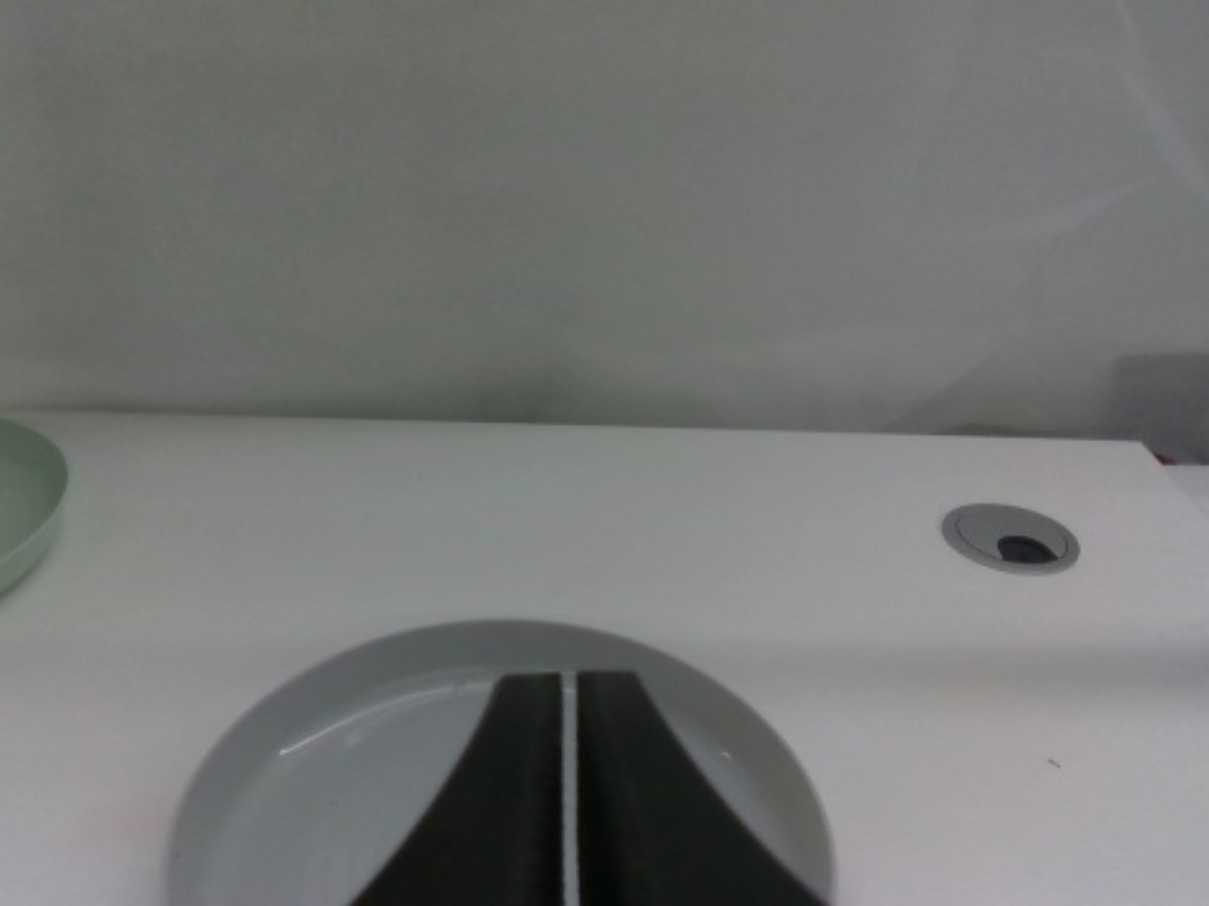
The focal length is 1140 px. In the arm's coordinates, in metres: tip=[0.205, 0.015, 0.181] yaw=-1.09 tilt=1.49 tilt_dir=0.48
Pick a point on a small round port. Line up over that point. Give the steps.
Small round port: at (1011, 534)
Going straight down, the gripper lands: below the image
Gap right in the image ≈ 0.212 m
Gap up in the image ≈ 0.357 m
Image right, in the arm's axes = (cos(yaw), sin(yaw)) = (cos(-1.09), sin(-1.09)) = (0.462, -0.887)
Image up, in the arm's axes = (-sin(yaw), cos(yaw)) = (0.887, 0.462)
Move = gap right × image right + gap up × image up = 0.212 × (0.462, -0.887) + 0.357 × (0.887, 0.462) = (0.415, -0.023) m
Target = tip + move = (0.205, 0.015) + (0.415, -0.023) = (0.620, -0.008) m
Length of the move = √(0.415² + (-0.023)²) = 0.416 m
Already lined up (within 0.02 m)? 0.416 ≥ 0.02, so no
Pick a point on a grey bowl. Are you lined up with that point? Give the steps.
Grey bowl: at (351, 786)
Going straight down, the gripper lands: below the image
Gap right in the image ≈ -0.055 m
Gap up in the image ≈ 0.178 m
Image right, in the arm's axes = (cos(yaw), sin(yaw)) = (cos(-1.09), sin(-1.09)) = (0.462, -0.887)
Image up, in the arm's axes = (-sin(yaw), cos(yaw)) = (0.887, 0.462)
Move = gap right × image right + gap up × image up = -0.055 × (0.462, -0.887) + 0.178 × (0.887, 0.462) = (0.132, 0.131) m
Target = tip + move = (0.205, 0.015) + (0.132, 0.131) = (0.337, 0.146) m
Length of the move = √(0.132² + 0.131²) = 0.186 m
Lined up (within 0.02 m)? 0.186 ≥ 0.02, so no
